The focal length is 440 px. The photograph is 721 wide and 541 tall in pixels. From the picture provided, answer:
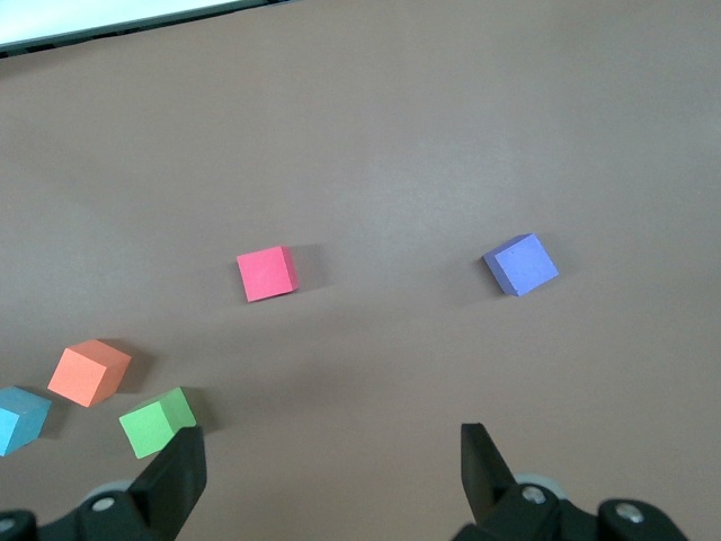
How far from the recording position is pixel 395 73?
59.8cm

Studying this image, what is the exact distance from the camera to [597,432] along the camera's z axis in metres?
0.613

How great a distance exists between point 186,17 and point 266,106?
6.66 inches

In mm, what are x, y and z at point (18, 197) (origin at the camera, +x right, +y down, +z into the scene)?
(-489, -106, 613)

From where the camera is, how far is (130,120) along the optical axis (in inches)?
23.89

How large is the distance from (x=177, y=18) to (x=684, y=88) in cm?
70.7

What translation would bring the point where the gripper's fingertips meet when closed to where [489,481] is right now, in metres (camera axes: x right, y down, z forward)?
(0.044, -0.004, -0.049)

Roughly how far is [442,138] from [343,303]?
0.876 ft

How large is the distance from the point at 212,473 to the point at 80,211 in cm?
41.9

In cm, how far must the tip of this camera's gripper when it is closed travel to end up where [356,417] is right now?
47.6

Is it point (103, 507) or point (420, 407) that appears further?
point (420, 407)

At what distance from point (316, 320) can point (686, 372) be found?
52.6cm

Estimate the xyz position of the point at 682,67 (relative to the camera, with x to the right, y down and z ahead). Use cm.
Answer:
(43.6, -28.1, 59.1)

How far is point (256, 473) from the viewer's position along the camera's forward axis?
0.623 meters

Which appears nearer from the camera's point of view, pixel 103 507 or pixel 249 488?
pixel 103 507

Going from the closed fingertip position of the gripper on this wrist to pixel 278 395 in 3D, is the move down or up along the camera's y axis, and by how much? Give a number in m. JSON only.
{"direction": "down", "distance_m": 0.114}

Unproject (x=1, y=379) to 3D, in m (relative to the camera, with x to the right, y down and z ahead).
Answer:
(-0.522, 0.154, 0.624)

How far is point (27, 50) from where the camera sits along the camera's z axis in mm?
609

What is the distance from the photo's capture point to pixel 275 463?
62.2 cm

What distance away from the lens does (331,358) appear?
2.016 ft

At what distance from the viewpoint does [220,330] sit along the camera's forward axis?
2.019ft

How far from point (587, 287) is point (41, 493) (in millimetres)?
837

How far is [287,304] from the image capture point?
613 mm

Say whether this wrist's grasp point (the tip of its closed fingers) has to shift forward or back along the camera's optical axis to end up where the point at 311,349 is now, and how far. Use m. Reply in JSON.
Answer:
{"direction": "forward", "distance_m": 0.451}
